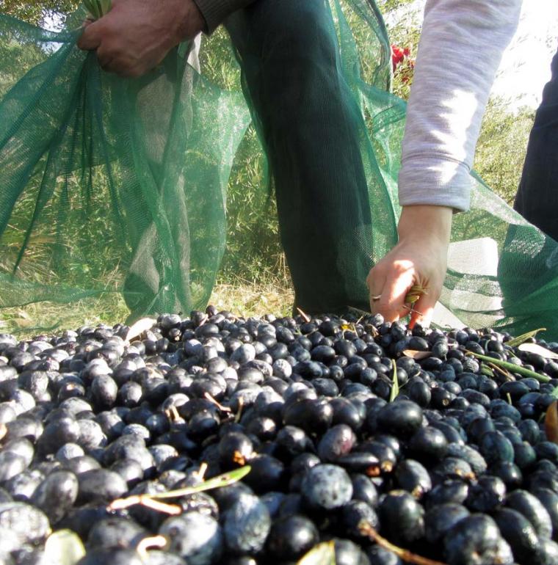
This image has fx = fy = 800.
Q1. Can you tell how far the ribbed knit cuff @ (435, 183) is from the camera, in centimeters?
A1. 105.3 centimeters

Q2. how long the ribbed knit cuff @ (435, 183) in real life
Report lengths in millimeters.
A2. 95 millimeters

